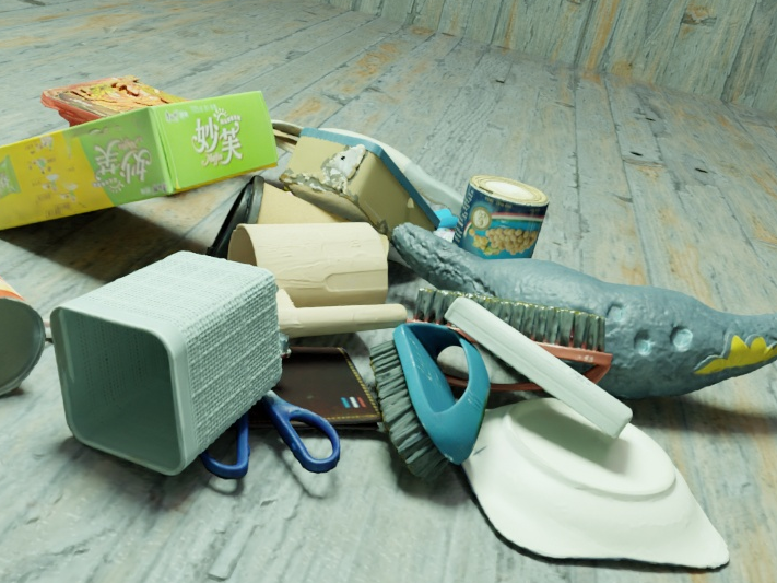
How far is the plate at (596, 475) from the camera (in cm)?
65.1
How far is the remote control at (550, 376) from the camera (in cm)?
66.3
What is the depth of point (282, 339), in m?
0.67
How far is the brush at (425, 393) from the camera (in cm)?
65.9
